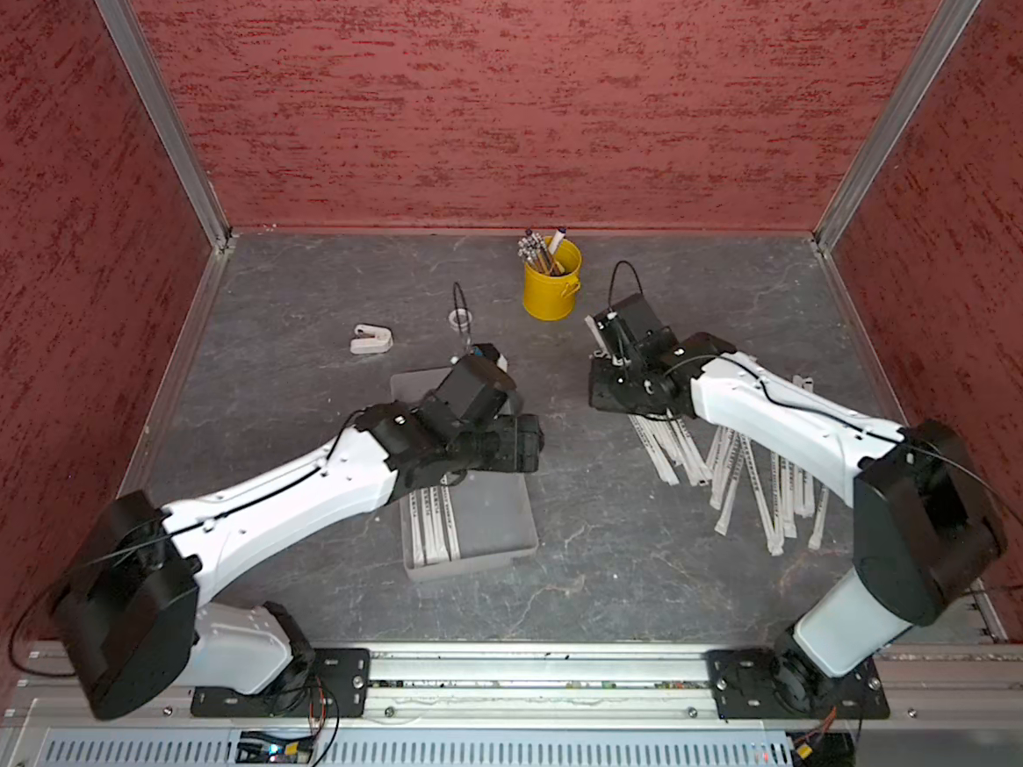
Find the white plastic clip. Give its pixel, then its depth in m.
(368, 338), 1.057 m
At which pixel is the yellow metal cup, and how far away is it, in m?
(548, 296), 1.053 m
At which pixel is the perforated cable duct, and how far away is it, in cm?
(63, 753), 71.3 cm
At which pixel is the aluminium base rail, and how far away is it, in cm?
(465, 684), 77.0 cm
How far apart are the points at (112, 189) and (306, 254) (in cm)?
34.7
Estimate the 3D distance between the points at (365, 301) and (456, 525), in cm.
43.6
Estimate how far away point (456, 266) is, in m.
1.186
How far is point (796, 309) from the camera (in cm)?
112.6
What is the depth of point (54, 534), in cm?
81.2
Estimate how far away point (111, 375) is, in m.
0.936
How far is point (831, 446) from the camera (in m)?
0.505
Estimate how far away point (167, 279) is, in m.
1.093
